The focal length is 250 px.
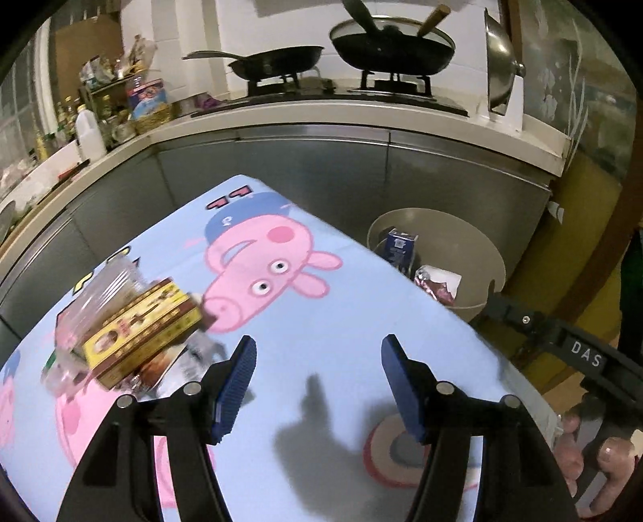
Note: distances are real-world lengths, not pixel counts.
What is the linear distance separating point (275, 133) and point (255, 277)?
40.2 centimetres

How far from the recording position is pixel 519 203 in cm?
38.0

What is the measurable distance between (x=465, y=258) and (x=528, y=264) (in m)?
0.269

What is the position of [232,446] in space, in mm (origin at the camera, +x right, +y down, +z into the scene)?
(-69, 141, 140)

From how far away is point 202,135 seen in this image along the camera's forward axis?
1.877 feet

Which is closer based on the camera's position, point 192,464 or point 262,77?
point 192,464

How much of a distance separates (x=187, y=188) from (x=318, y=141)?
0.513 metres

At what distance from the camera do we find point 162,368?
159mm

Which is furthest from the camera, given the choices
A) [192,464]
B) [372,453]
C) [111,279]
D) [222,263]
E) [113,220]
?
[113,220]

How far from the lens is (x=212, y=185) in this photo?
0.685 m

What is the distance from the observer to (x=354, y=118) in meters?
0.417

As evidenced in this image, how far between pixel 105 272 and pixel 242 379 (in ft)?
0.717

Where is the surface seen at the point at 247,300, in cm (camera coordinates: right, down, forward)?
(-7.5, 3.9, 23.9)

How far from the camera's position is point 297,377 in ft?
0.603

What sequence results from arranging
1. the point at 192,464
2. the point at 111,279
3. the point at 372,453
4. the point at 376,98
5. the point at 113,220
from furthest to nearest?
the point at 113,220 → the point at 376,98 → the point at 111,279 → the point at 372,453 → the point at 192,464

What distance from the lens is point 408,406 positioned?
2.90 inches

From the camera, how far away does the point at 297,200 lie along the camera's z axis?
0.616 m

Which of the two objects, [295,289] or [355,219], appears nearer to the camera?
[295,289]

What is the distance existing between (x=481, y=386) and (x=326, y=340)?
0.150m

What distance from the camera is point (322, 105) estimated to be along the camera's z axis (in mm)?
418

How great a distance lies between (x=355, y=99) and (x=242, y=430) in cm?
58.5

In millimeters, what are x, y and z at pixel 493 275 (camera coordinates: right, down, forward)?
(258, 17, 305)

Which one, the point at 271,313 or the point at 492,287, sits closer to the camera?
the point at 271,313
